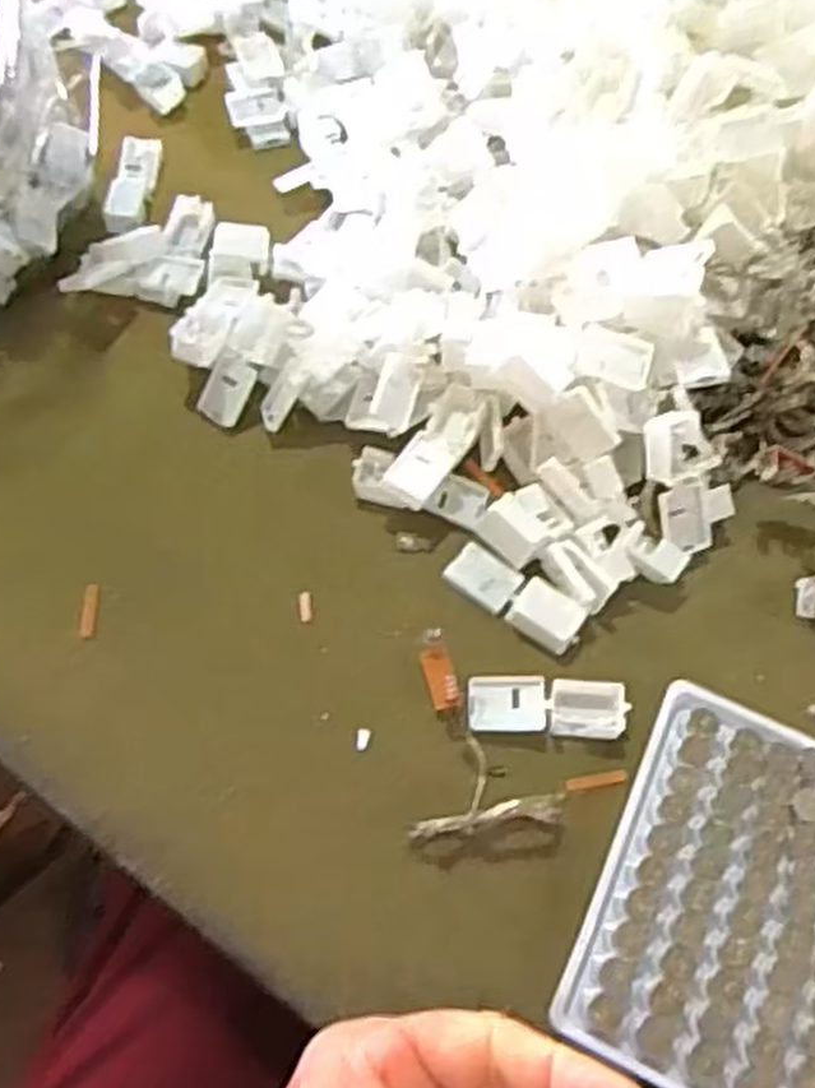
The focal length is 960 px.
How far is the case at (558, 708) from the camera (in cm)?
35.0
